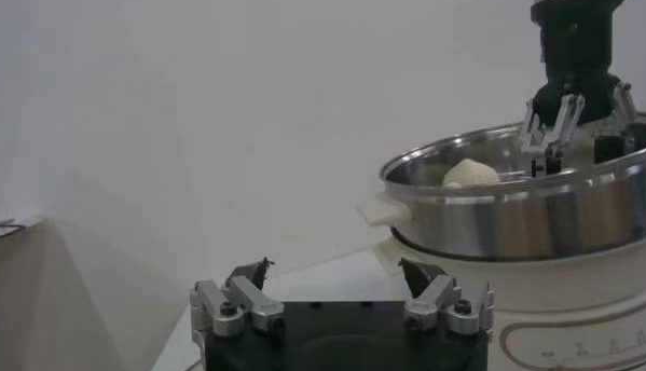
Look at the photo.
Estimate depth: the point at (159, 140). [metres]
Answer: ~0.675 m
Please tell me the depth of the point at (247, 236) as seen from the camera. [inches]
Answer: ~29.0 in
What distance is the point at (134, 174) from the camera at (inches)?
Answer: ~26.9 in
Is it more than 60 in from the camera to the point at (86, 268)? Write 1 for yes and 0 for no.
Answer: 0
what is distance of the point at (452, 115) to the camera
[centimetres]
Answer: ~71.8 cm
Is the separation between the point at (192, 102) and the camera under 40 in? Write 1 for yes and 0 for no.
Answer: 1
